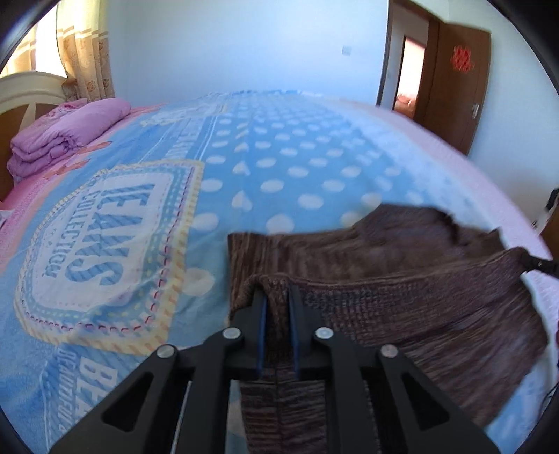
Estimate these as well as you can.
<question>The blanket at (115, 244) or the brown knit garment at (402, 297), farther from camera?</question>
<answer>The more distant is the blanket.</answer>
<question>Compute the depth of the point at (229, 180) in camera coordinates. No need to be exact.</question>
<answer>I'd estimate 11 in.</answer>
<question>I'd like to know the distance between the brown knit garment at (402, 297) and the point at (107, 354). No need to be exact.</question>
<answer>It comes to 10 in.</answer>
<question>is the camera less than 20 in away from the point at (273, 255)
Write 1 for yes and 0 for no.</question>
<answer>1</answer>
<question>How far into the scene is the point at (419, 249), counting from the camera? No need to be exact.</question>
<answer>Approximately 8 in.</answer>
<question>What distance separates the point at (181, 234) from the camera? No need to be exact.</question>
<answer>The depth is 8 in.</answer>
<question>Work out how far the blanket at (115, 244) is from the point at (190, 85). No need to be exact.</question>
<answer>76 in or so.</answer>
<question>Is the point at (190, 85) less than 90 in from the camera? Write 1 for yes and 0 for no.</question>
<answer>1</answer>
